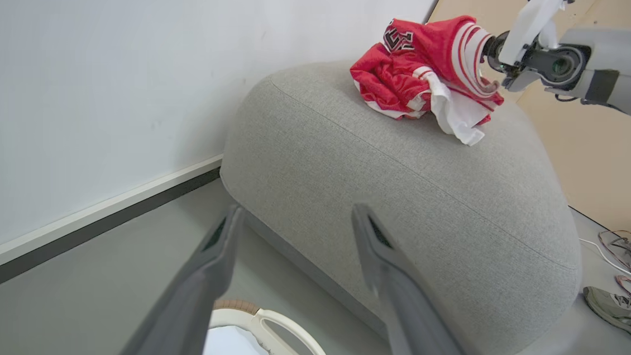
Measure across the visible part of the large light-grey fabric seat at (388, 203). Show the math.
True span ≈ 54.6 cm
Opposite edges: (222, 160), (580, 254)
Apparent span = √((580 − 222)² + (254 − 160)²) = 370 px
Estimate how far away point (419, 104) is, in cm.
37.2
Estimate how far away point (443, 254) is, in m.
0.339
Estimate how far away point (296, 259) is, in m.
0.500
